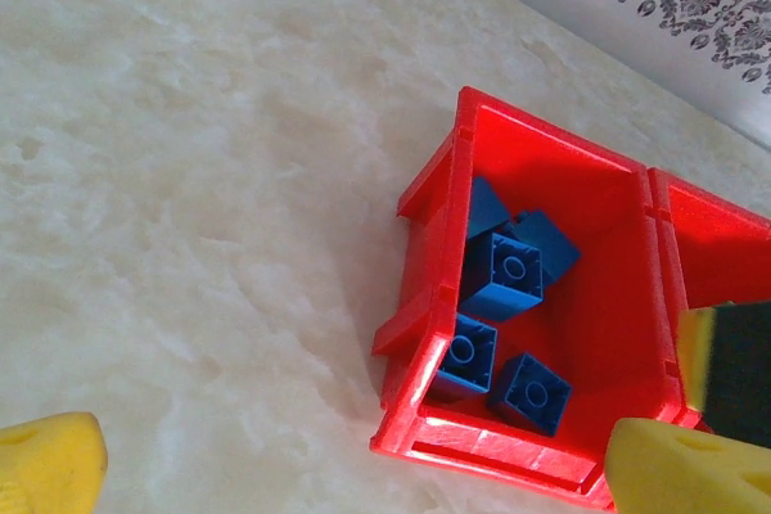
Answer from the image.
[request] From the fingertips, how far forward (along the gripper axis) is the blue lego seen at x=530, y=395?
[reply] 0.141 m
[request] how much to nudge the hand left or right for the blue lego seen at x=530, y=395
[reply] Right by 0.093 m
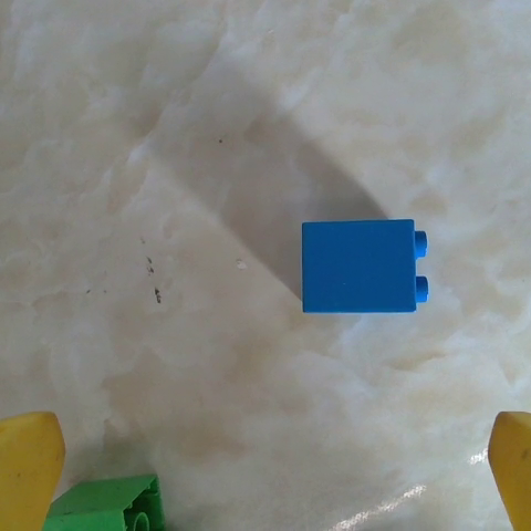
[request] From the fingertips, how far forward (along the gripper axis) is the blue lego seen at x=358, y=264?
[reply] 0.065 m
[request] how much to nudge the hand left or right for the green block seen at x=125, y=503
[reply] Left by 0.057 m
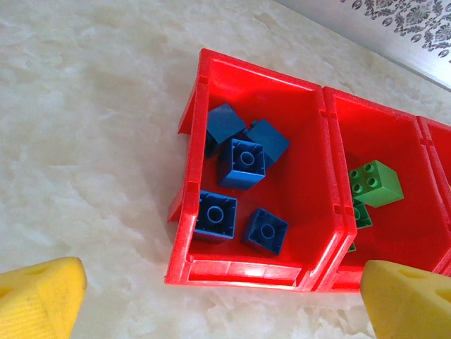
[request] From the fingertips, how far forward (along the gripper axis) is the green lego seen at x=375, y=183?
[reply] 0.164 m
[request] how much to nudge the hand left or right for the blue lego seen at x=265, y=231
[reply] Right by 0.038 m
